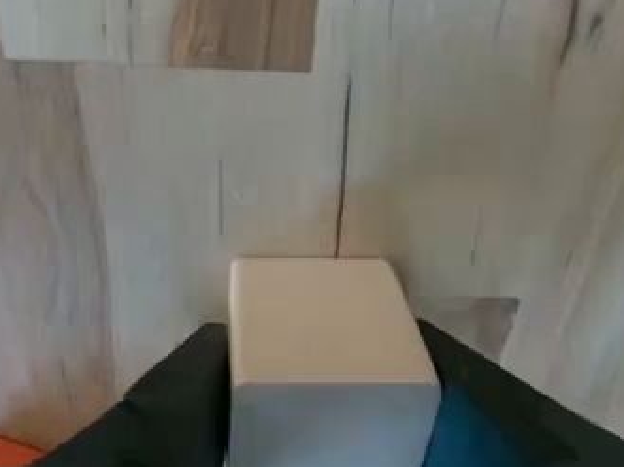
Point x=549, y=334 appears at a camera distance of 5 inches.
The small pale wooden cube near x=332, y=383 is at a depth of 3 inches.
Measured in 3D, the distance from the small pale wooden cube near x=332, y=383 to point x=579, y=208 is 2 inches.
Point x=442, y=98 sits 4 inches from the camera.
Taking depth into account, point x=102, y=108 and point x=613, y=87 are 3 inches apart.
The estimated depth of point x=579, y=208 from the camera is 4 inches.
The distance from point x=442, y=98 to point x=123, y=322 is 3 inches.
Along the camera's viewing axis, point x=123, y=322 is 4 inches out.
